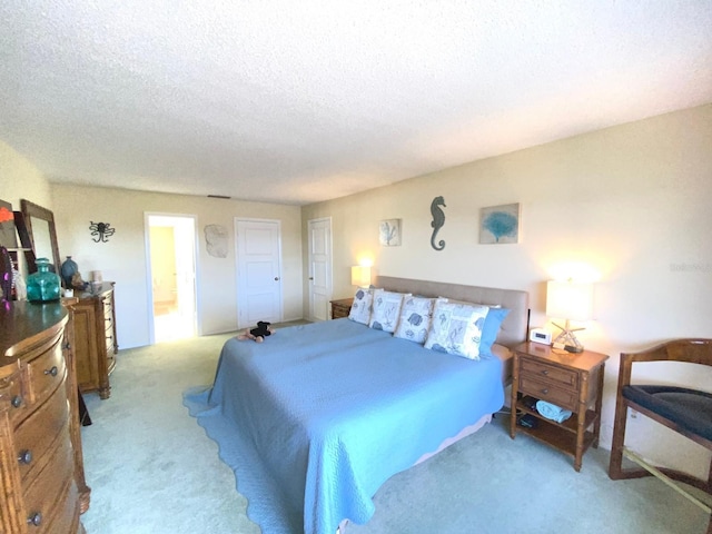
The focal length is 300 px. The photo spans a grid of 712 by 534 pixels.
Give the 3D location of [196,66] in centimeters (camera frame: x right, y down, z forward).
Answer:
(-75, -95, 141)

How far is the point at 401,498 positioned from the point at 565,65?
2.50 metres

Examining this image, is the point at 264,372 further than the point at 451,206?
No

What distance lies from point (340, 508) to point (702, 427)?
72.9 inches

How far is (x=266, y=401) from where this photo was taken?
190cm

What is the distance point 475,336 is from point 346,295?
9.16 ft

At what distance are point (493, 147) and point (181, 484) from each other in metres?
3.40

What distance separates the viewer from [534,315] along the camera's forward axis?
2617 mm

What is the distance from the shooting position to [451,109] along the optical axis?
1861 millimetres

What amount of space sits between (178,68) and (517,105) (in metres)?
1.88

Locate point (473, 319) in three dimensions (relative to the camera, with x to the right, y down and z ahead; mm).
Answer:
(959, 432, 2432)

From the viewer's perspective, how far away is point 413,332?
2801 mm

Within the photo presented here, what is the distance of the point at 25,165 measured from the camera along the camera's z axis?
9.12 ft

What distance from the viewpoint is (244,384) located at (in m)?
2.27

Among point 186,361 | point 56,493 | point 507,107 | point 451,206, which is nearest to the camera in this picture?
point 56,493

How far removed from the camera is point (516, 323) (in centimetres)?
264

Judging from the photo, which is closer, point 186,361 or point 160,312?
point 186,361

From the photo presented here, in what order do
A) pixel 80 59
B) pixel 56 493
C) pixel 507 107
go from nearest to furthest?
pixel 56 493 < pixel 80 59 < pixel 507 107

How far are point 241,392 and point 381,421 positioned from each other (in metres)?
1.23

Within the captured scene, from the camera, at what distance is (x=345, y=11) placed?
3.61ft

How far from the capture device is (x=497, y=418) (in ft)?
8.57

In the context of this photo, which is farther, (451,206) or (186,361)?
(186,361)

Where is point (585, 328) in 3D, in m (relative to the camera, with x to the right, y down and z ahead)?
(1.80, 0.48, 2.33)
